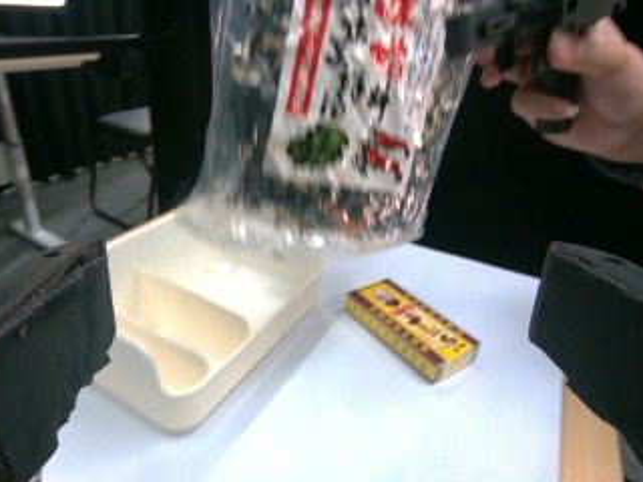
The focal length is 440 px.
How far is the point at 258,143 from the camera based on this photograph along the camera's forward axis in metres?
0.23

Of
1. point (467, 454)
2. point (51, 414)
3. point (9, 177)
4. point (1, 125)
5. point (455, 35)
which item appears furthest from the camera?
point (9, 177)

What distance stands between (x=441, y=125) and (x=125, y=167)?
257.4 cm

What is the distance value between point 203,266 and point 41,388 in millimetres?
426

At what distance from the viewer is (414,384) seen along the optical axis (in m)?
0.38

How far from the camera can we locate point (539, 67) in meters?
0.32

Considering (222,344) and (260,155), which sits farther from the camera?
(222,344)

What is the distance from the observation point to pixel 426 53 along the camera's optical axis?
253 mm

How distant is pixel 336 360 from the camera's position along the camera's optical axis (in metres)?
0.40

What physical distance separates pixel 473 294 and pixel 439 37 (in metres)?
0.34

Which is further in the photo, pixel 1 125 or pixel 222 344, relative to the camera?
pixel 1 125

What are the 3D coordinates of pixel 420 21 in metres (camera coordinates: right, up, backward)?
(0.054, 0.120, -0.243)

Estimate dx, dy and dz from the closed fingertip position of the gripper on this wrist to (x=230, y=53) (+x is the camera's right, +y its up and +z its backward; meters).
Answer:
(-0.045, 0.101, -0.100)

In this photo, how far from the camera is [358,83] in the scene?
9.28 inches

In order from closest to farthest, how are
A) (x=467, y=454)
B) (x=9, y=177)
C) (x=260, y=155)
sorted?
(x=260, y=155), (x=467, y=454), (x=9, y=177)

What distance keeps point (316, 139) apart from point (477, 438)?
0.26 metres

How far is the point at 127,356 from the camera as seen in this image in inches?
10.79

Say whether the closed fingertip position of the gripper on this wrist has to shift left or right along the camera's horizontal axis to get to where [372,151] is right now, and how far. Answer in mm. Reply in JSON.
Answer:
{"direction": "right", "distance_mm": 30}

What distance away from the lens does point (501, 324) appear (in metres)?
0.47

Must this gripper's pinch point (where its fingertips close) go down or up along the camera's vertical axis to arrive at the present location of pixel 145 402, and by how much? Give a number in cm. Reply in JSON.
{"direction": "down", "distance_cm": 10.7}

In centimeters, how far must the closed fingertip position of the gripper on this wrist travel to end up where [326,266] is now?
42.9

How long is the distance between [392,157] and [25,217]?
184.7 cm

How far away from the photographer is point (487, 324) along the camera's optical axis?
471 millimetres

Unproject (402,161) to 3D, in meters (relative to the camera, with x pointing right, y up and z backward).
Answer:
(0.049, 0.048, -0.272)

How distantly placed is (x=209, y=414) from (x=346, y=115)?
9.55 inches

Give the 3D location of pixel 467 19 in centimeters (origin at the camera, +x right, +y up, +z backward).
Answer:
(8.2, 12.6, -25.4)

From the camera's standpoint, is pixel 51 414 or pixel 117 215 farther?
pixel 117 215
